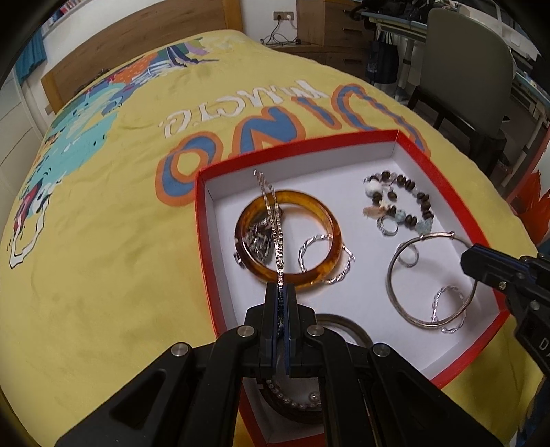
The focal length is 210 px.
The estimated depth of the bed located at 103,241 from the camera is 16.5 centimeters.
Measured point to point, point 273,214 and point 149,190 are 14.4 centimeters apart.
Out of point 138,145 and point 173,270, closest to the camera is point 173,270.
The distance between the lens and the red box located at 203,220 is 14.3 centimeters.
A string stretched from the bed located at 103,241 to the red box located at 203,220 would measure 13.3 centimeters.
